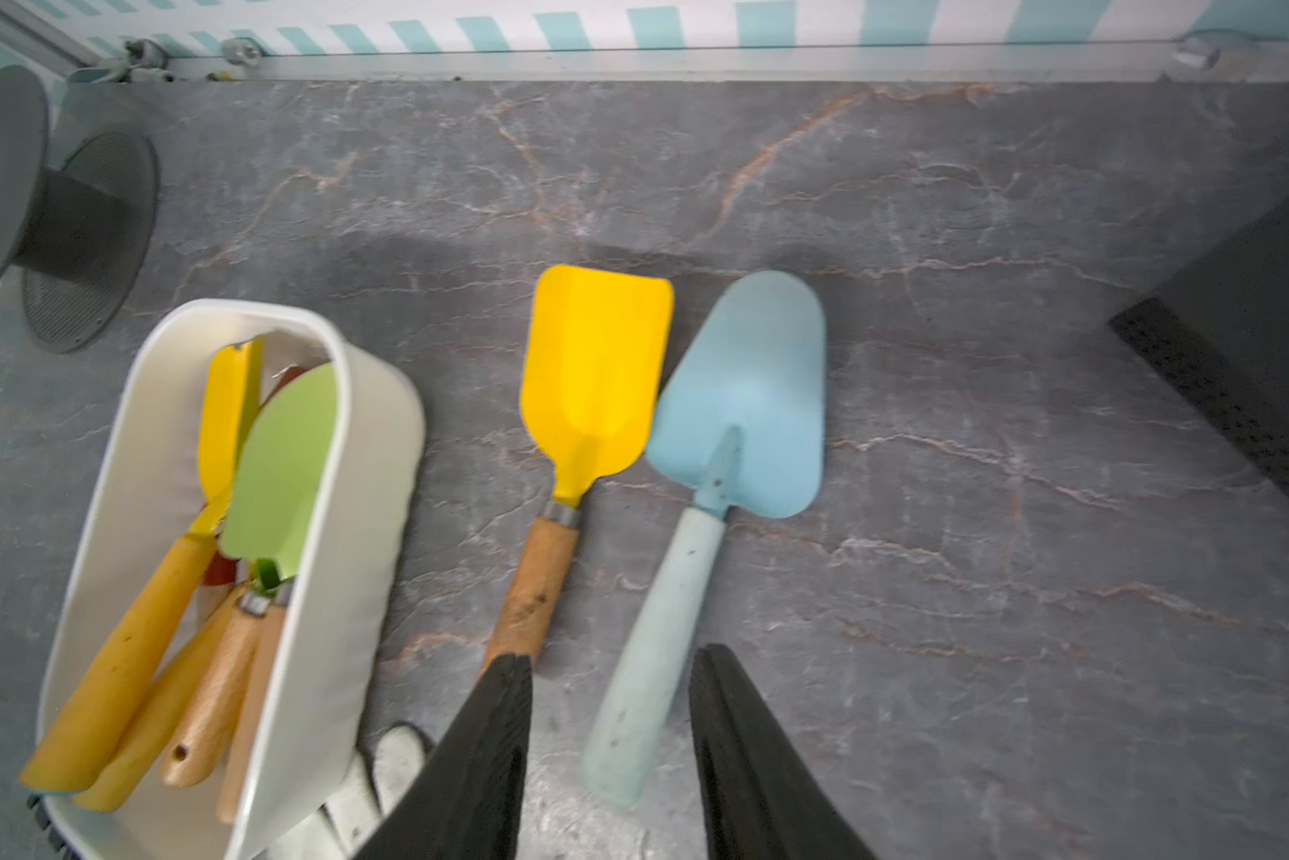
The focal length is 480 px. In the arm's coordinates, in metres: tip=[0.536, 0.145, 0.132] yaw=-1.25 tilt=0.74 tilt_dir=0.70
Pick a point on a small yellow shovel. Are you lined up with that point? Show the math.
Small yellow shovel: pixel (596, 364)
Going straight down, the gripper lands at: (694, 610)
Offset right in the image ≈ -0.043 m
Offset up in the image ≈ 0.099 m
Image right, in the arm's axes = (cos(yaw), sin(yaw)) = (cos(-1.25), sin(-1.25)) = (0.315, -0.949)
Image up, in the arm's axes = (-sin(yaw), cos(yaw)) = (0.949, 0.315)
Move = offset right × image right + offset up × image up = -0.043 × (0.315, -0.949) + 0.099 × (0.949, 0.315) = (0.080, 0.072) m
Goal = tip + move = (0.536, 0.145) + (0.080, 0.072) = (0.616, 0.217) m
Length of the move = √(0.080² + 0.072²) = 0.108 m
Lined up (within 0.02 m)? 0.108 ≥ 0.02, so no
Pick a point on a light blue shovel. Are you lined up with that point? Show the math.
Light blue shovel: pixel (745, 401)
Going straight down, the gripper lands at: (694, 610)
Offset right in the image ≈ 0.023 m
Offset up in the image ≈ 0.078 m
Image right, in the arm's axes = (cos(yaw), sin(yaw)) = (cos(-1.25), sin(-1.25)) = (0.315, -0.949)
Image up, in the arm's axes = (-sin(yaw), cos(yaw)) = (0.949, 0.315)
Move = offset right × image right + offset up × image up = 0.023 × (0.315, -0.949) + 0.078 × (0.949, 0.315) = (0.081, 0.003) m
Goal = tip + move = (0.536, 0.145) + (0.081, 0.003) = (0.617, 0.148) m
Length of the move = √(0.081² + 0.003²) = 0.081 m
Lined up (within 0.02 m)? 0.081 ≥ 0.02, so no
